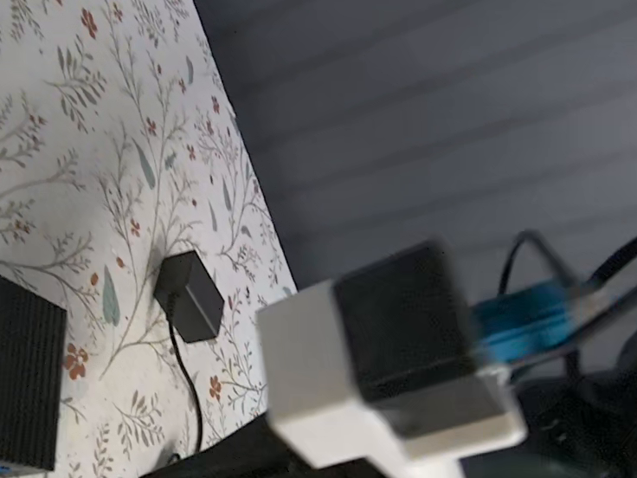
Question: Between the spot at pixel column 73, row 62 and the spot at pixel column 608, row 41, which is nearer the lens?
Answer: the spot at pixel column 73, row 62

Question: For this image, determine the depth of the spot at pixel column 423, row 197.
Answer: 66.7cm

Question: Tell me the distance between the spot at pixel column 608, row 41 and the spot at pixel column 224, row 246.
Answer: 35.8cm

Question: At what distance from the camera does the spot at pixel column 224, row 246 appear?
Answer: 49.9cm

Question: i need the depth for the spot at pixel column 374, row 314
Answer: 13.5cm

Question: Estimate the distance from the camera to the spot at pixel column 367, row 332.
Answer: 13.3cm

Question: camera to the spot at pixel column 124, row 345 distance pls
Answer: 31.9cm

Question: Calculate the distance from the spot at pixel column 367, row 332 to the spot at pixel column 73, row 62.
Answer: 27.8cm

